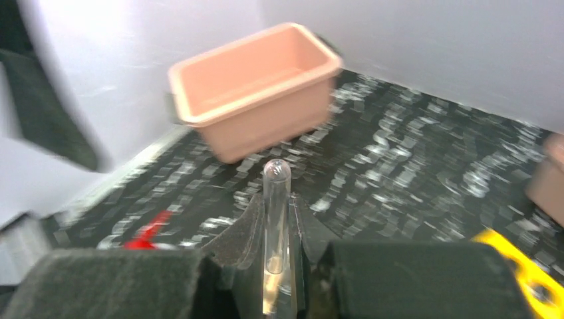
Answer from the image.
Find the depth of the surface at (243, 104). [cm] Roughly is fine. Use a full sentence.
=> The surface at (243, 104) appears at a camera distance of 48 centimetres.
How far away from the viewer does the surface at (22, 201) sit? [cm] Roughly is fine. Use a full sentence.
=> The estimated depth of the surface at (22, 201) from the camera is 59 centimetres.
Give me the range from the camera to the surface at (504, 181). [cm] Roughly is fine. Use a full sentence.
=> The surface at (504, 181) lies at roughly 46 centimetres from the camera.
